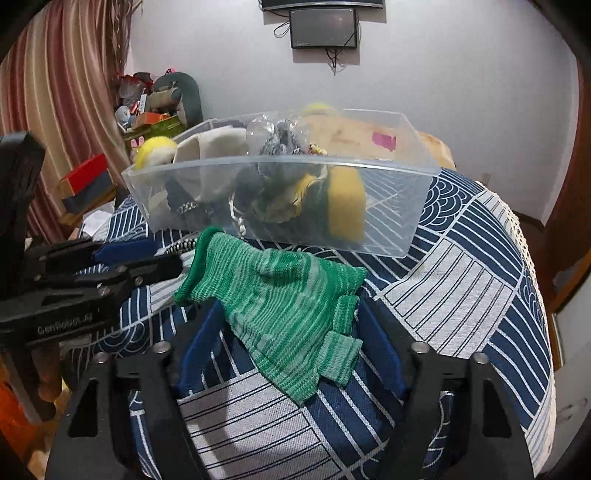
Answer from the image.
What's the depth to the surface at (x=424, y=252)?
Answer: It's about 14.5 centimeters away.
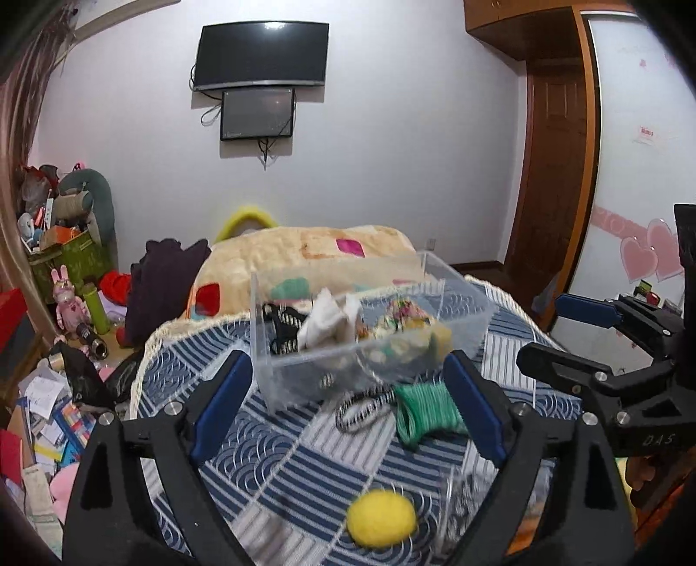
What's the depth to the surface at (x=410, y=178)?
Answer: It's about 165.5 centimeters away.
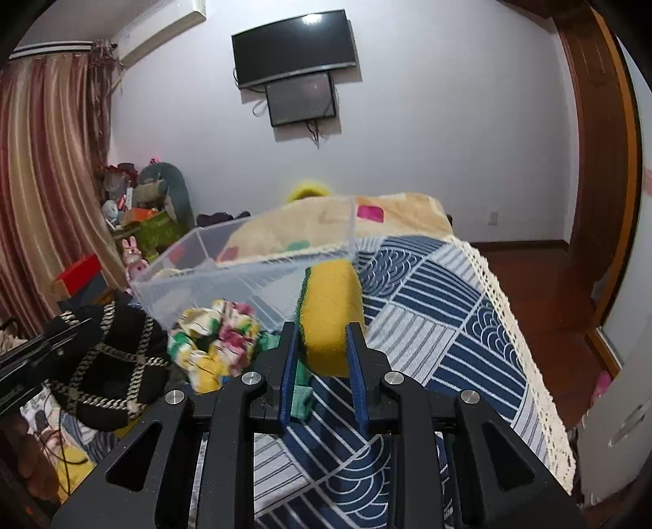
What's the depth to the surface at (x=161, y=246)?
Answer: It's about 124.2 centimeters away.
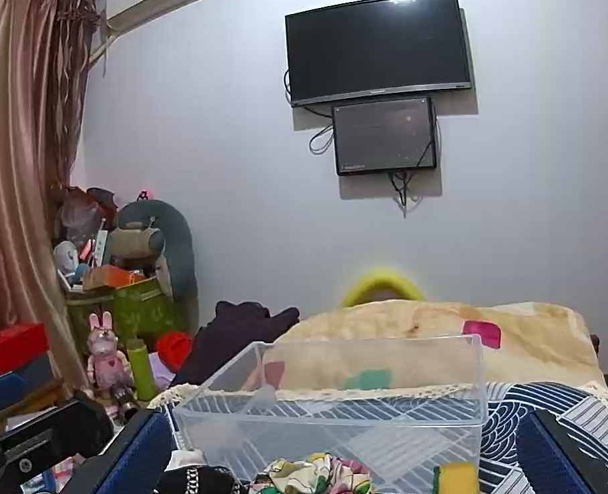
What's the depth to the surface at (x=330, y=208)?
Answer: It's about 171.4 centimeters away.
